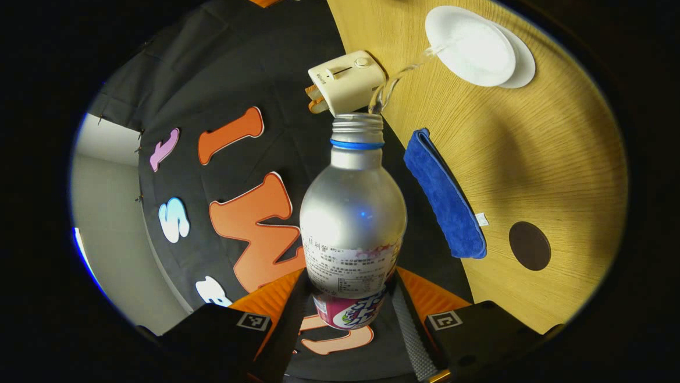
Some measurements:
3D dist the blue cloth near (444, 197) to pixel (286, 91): 54.3 cm
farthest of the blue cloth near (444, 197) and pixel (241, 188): Pixel (241, 188)
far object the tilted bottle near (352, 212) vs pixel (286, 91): Pixel (286, 91)
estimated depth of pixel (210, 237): 53.0 cm
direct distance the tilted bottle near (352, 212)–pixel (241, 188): 56.7 cm
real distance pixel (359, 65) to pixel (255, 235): 57.9 cm
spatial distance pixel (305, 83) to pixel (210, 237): 66.6 cm
